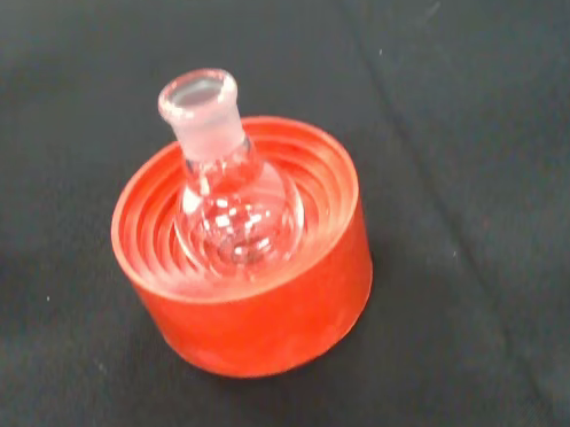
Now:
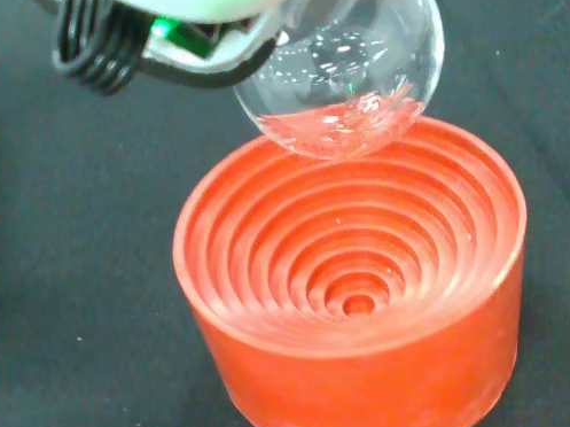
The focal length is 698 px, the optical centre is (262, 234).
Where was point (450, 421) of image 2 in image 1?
[313, 343]
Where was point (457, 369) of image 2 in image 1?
[311, 305]
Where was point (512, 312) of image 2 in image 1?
[352, 264]
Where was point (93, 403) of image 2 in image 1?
[60, 346]
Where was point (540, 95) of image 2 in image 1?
[409, 88]
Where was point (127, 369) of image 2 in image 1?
[86, 319]
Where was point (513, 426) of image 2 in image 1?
[362, 344]
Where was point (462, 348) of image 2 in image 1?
[312, 291]
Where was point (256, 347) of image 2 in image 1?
[168, 297]
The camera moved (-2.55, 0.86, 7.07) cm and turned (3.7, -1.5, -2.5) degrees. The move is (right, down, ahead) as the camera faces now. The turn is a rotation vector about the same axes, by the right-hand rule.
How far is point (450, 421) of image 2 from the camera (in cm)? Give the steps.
Same point in image 1: (313, 343)
Lens distortion: small
Without the rotation = (313, 343) rotated by (-3.7, 1.5, 2.5) degrees = (326, 393)
Parallax in x = 326 - 450 = -124 px
Pixels from centre = 326 - 262 = 64 px
Depth = (focal length * move right - pixels from centre * move ahead) / parallax = (698 * (-2.55) - 64 * 7.07) / (-124) = (-1779.9 - 452.48) / (-124) = -2232.38 / (-124) = 18.0 cm
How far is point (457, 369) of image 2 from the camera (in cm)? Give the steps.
Same point in image 1: (311, 305)
Lens distortion: small
Without the rotation = (311, 305) rotated by (-3.7, 1.5, 2.5) degrees = (326, 354)
Parallax in x = 326 - 457 = -131 px
Pixels from centre = 326 - 262 = 64 px
Depth = (focal length * move right - pixels from centre * move ahead) / parallax = (698 * (-2.55) - 64 * 7.07) / (-131) = (-1779.9 - 452.48) / (-131) = -2232.38 / (-131) = 17.0 cm
